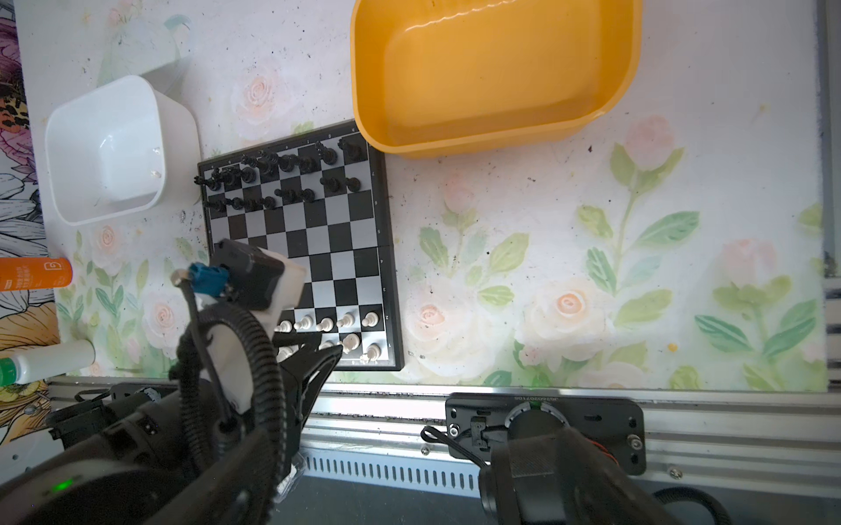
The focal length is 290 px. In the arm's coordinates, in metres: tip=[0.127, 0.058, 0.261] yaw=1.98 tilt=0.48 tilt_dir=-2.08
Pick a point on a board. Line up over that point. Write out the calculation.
Board: pixel (331, 234)
Spot straight below the gripper: (477, 303)
Error right in the image ≈ -0.180 m
Error up in the image ≈ 0.077 m
Image right, in the arm's axes = (cos(yaw), sin(yaw)) = (cos(1.98), sin(1.98)) = (-0.398, 0.917)
Image up, in the arm's axes = (-sin(yaw), cos(yaw)) = (-0.917, -0.398)
Move = error right × image right + error up × image up = -0.180 × (-0.398, 0.917) + 0.077 × (-0.917, -0.398) = (0.001, -0.196) m
Target = tip + move = (0.127, 0.058) + (0.001, -0.196) = (0.128, -0.138) m
Length of the move = √(0.001² + (-0.196)²) = 0.196 m
Lined up to begin with (within 0.02 m)? 0.196 ≥ 0.02, so no
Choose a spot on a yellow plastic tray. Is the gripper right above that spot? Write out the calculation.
Yellow plastic tray: pixel (474, 75)
Spot straight below the gripper: (477, 303)
Error right in the image ≈ -0.007 m
Error up in the image ≈ 0.234 m
Image right, in the arm's axes = (cos(yaw), sin(yaw)) = (cos(1.98), sin(1.98)) = (-0.398, 0.917)
Image up, in the arm's axes = (-sin(yaw), cos(yaw)) = (-0.917, -0.398)
Move = error right × image right + error up × image up = -0.007 × (-0.398, 0.917) + 0.234 × (-0.917, -0.398) = (-0.212, -0.100) m
Target = tip + move = (0.127, 0.058) + (-0.212, -0.100) = (-0.085, -0.042) m
Length of the move = √((-0.212)² + (-0.100)²) = 0.234 m
Lined up (within 0.02 m)? 0.234 ≥ 0.02, so no
